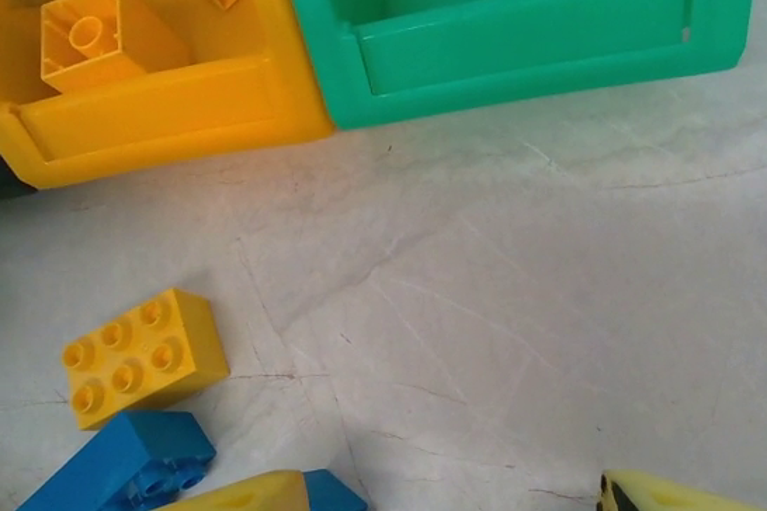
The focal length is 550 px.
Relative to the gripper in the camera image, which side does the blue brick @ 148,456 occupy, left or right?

Left

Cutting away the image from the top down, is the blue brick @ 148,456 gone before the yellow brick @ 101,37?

No

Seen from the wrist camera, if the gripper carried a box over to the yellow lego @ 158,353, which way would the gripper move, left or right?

Left

